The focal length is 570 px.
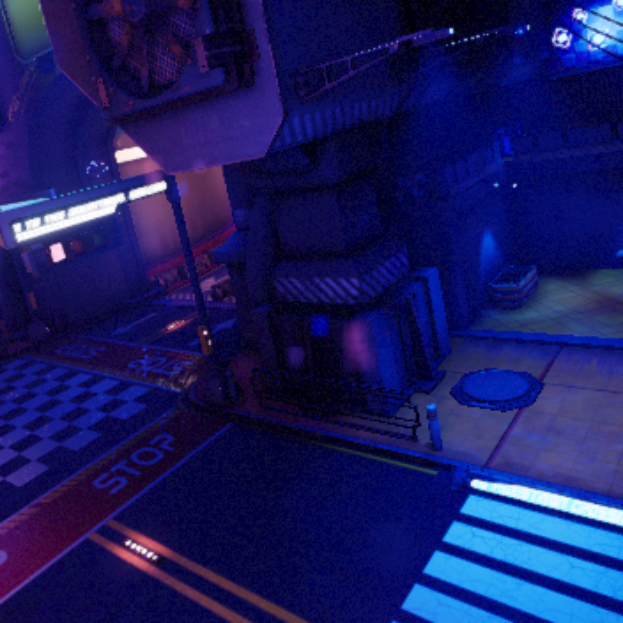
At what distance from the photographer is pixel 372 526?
11.9 meters

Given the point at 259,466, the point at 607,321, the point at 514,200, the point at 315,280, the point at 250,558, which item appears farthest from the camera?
the point at 514,200

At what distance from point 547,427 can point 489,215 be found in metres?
9.43

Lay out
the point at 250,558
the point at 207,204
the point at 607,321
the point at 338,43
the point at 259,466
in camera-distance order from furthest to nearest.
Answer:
the point at 207,204, the point at 607,321, the point at 259,466, the point at 338,43, the point at 250,558

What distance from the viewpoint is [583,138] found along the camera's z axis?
20647 millimetres

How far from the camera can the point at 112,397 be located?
1977 centimetres

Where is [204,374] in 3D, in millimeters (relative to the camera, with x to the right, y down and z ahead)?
(-3925, 2144, 20254)

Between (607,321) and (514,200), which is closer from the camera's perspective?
(607,321)

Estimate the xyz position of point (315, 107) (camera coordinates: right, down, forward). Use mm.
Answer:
(54, -4400, 11760)

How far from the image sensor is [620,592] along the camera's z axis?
9.86 metres

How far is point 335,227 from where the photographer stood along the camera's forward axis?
14.8 meters

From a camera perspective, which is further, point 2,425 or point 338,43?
point 2,425

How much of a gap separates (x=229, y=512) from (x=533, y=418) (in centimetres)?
727

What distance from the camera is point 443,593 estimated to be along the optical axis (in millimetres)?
10237

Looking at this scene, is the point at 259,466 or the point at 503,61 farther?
the point at 503,61

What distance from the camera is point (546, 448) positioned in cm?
1305

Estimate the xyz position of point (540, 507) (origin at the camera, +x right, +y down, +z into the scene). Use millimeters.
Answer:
(4163, 3545, 11730)

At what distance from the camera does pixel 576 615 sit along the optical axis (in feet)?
31.4

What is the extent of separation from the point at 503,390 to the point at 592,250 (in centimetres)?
955

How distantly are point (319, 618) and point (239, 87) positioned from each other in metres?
9.63

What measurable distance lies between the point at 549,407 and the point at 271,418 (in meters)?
6.89

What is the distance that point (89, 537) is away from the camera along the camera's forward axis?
1288 centimetres

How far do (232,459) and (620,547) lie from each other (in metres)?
8.29
